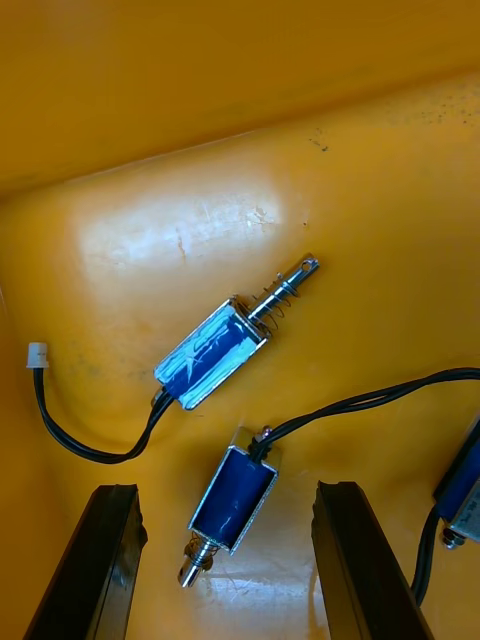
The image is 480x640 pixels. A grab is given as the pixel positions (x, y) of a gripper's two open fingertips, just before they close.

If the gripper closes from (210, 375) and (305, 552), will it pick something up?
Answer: No

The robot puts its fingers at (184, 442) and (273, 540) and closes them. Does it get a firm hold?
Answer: Yes

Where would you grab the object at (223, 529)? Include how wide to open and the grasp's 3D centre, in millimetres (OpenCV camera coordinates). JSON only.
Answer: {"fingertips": [[174, 465], [286, 528]], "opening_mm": 38, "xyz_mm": [0, 57, 119]}

